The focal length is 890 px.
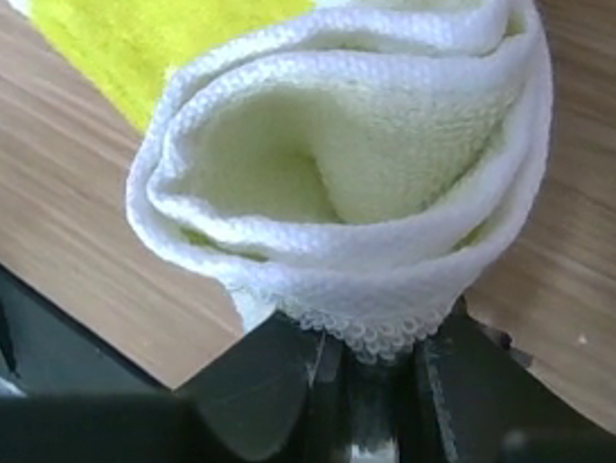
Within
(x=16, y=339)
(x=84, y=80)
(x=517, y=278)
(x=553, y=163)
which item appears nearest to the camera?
(x=553, y=163)

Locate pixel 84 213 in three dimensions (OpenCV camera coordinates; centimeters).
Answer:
(-7.9, -0.7, 32.6)

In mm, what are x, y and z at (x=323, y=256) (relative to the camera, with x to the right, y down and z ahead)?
(2, 3, 104)

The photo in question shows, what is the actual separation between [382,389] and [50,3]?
5.55 inches

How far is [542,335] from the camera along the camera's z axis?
190 millimetres

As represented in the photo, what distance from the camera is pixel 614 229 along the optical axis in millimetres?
158

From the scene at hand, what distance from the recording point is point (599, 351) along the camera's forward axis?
0.18 m

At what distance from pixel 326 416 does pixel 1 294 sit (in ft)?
1.28

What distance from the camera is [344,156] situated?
0.378 feet

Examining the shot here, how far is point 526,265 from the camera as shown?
180 millimetres

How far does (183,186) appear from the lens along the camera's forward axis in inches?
4.57

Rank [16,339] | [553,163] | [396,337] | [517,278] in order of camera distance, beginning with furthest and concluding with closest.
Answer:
1. [16,339]
2. [517,278]
3. [553,163]
4. [396,337]

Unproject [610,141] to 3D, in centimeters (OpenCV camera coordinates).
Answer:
(5.2, -1.6, 14.7)

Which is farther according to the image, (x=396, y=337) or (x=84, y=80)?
(x=84, y=80)

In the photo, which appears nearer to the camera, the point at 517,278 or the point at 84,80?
the point at 517,278

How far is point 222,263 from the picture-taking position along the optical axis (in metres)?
0.11

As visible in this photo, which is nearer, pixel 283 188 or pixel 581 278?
pixel 283 188

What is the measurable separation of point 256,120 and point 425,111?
0.074ft

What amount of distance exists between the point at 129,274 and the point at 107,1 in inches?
5.80

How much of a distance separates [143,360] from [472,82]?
287 millimetres

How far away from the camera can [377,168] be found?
0.11 m

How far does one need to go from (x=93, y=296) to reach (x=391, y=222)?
28.2 cm

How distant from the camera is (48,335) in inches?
16.85
